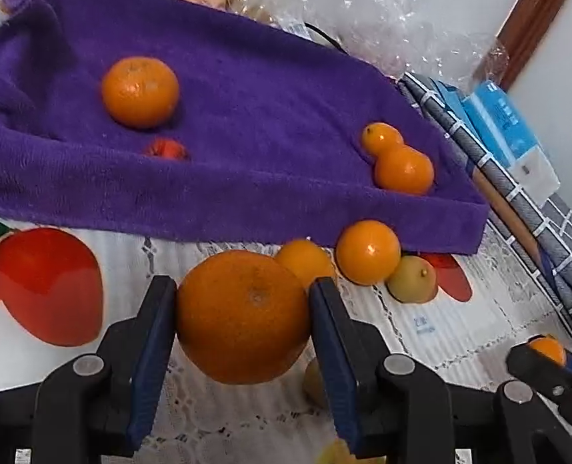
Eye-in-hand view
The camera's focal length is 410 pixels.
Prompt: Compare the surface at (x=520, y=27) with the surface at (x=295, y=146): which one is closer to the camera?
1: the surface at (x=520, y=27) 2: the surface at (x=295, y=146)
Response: 2: the surface at (x=295, y=146)

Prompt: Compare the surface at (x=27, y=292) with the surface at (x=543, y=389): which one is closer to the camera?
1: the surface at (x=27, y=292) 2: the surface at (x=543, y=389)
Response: 1: the surface at (x=27, y=292)

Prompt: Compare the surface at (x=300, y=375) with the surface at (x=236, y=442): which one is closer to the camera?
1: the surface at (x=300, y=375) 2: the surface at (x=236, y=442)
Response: 2: the surface at (x=236, y=442)

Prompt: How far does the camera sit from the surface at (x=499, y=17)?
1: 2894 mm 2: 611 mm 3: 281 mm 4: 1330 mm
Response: 2: 611 mm

